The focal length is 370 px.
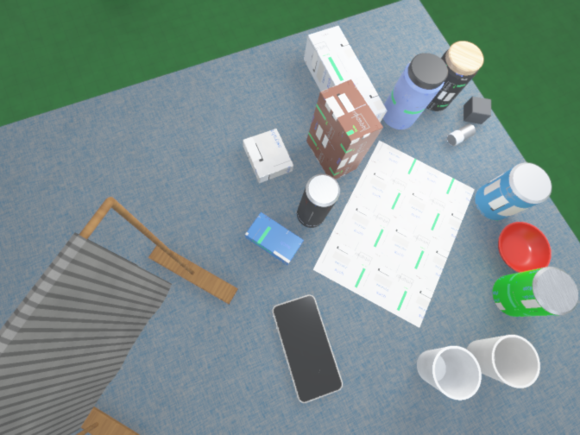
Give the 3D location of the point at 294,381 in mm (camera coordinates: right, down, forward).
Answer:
(7, 264, 596)

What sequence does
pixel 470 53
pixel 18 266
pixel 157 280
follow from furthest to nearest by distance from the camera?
pixel 470 53 → pixel 18 266 → pixel 157 280

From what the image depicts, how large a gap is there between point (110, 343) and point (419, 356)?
48.8 cm

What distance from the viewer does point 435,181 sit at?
730 mm

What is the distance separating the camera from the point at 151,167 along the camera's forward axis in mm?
684

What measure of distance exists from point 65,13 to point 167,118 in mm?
1502

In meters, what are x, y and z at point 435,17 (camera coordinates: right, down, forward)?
(0.751, -1.034, 1.916)

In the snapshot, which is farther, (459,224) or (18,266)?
(459,224)

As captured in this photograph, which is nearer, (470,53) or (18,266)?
(18,266)

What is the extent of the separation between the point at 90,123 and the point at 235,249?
1.213ft

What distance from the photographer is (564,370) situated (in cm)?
64.9

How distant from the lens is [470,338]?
0.65 meters

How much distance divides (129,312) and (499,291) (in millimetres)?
600

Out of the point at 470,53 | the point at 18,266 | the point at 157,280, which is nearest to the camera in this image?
the point at 157,280

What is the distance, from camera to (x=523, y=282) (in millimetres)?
599

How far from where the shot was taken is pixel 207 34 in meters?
1.76

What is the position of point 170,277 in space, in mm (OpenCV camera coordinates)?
(-206, 103, 631)

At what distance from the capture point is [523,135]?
1.76 m

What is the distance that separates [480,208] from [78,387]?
0.70 meters

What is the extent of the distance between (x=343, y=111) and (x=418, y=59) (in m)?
0.18

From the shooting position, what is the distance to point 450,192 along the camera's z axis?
727 mm

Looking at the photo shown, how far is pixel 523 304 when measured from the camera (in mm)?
601

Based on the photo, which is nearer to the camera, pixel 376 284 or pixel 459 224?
pixel 376 284
